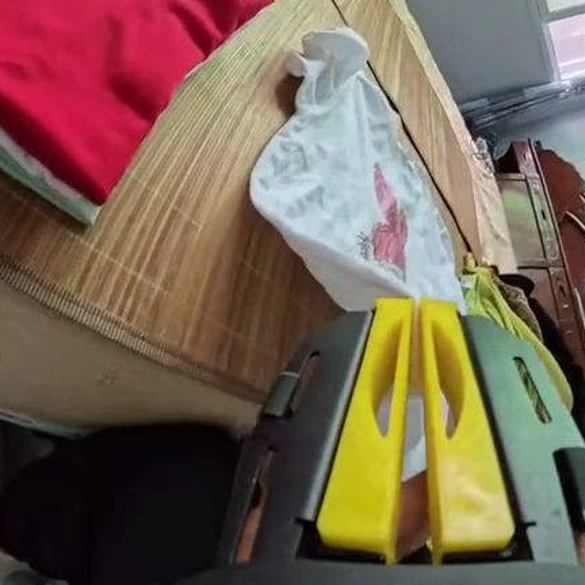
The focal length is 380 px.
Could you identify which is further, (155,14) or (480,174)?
(480,174)

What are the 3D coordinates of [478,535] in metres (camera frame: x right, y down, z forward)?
(0.030, 0.043, 0.053)

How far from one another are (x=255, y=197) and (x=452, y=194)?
1087 millimetres

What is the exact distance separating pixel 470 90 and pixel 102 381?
9.878 feet

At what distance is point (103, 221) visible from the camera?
30.1cm

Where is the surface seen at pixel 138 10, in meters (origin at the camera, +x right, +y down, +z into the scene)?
(-0.159, -0.249, 0.291)

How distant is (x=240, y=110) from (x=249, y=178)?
95 mm

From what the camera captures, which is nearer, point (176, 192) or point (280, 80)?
point (176, 192)

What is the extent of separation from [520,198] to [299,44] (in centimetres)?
197.2

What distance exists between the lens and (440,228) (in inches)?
40.27

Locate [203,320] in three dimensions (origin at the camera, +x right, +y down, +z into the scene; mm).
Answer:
(-84, 25, 361)

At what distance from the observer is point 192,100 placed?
0.41 meters

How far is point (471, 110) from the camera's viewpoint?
7.996 feet

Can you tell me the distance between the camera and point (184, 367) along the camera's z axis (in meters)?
0.33

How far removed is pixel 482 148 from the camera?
2.06 metres

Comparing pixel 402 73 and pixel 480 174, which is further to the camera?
pixel 480 174

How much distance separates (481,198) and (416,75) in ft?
2.81

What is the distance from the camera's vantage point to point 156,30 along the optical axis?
306 mm

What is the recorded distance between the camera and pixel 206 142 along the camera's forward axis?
0.41 metres

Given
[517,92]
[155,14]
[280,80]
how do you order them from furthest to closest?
1. [517,92]
2. [280,80]
3. [155,14]

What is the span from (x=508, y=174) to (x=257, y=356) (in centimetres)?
239.8

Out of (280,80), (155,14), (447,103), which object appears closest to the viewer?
(155,14)

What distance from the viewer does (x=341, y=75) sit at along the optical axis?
0.60m
